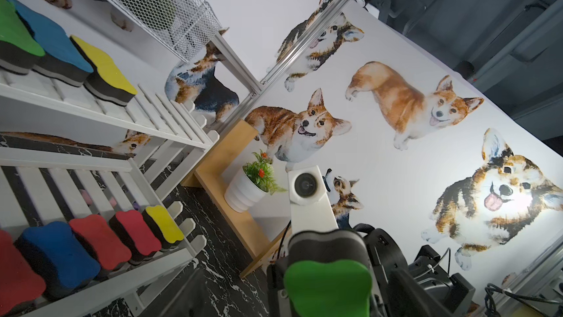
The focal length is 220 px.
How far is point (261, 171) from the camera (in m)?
0.73
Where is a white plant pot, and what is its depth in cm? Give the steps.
Position in the image: (244, 194)
Endpoints: (230, 182), (253, 204)
Span in pixels = sqrt((253 - 230)**2 + (204 - 182)**2) = 32 px
Actual span ~ 10.5 cm
Distance = focal length * actual span / span in pixels = 220 * 10.5 / 32 = 72.2 cm
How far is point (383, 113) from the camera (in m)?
0.80
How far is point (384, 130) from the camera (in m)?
0.79
